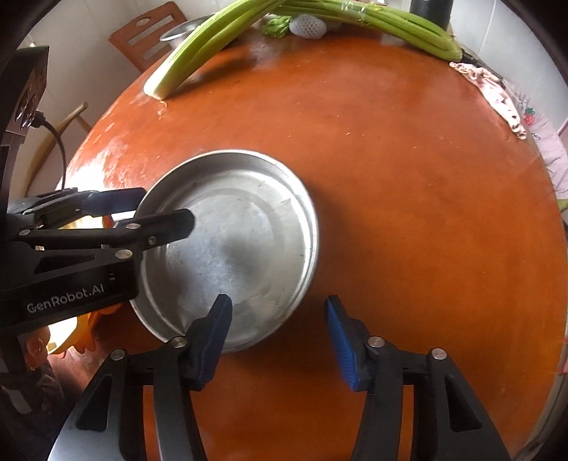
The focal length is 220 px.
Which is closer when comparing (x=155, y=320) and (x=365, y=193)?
(x=155, y=320)

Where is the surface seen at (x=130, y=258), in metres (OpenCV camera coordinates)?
(-0.054, 0.006, 0.066)

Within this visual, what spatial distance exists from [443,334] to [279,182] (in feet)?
0.532

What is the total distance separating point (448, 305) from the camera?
0.388 feet

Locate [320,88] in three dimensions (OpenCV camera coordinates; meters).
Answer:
(0.045, -0.170, 0.194)

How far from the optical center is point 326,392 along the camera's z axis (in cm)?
11.2

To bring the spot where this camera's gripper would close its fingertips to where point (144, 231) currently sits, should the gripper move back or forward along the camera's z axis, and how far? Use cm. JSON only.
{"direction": "back", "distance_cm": 3.5}

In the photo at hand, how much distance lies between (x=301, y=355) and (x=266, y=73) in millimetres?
298

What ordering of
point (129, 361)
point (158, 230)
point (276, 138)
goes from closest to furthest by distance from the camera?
point (129, 361) → point (158, 230) → point (276, 138)

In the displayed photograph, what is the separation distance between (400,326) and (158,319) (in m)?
0.160

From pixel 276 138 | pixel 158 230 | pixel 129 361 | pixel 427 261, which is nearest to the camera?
pixel 129 361

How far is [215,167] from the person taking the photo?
0.514 feet

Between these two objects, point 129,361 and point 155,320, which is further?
point 155,320

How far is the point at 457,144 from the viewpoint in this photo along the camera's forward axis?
0.521 ft

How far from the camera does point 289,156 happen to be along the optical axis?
166 mm

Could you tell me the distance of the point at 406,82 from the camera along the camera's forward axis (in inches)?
7.63

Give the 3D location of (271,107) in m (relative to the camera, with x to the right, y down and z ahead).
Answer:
(-0.008, -0.135, 0.189)

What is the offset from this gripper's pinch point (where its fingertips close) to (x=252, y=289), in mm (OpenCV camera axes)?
(-18, -7, 6)

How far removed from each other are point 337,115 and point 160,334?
0.751 ft

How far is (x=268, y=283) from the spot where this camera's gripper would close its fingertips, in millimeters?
15

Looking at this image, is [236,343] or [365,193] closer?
[236,343]

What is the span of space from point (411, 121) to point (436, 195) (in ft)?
0.296

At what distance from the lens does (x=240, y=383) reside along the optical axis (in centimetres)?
11.9

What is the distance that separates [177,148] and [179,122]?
0.045 m

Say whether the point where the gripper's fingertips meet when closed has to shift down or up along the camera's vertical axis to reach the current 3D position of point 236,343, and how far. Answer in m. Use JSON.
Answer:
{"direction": "down", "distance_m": 0.024}

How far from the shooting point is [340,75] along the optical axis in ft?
0.662

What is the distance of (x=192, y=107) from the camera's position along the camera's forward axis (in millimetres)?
206
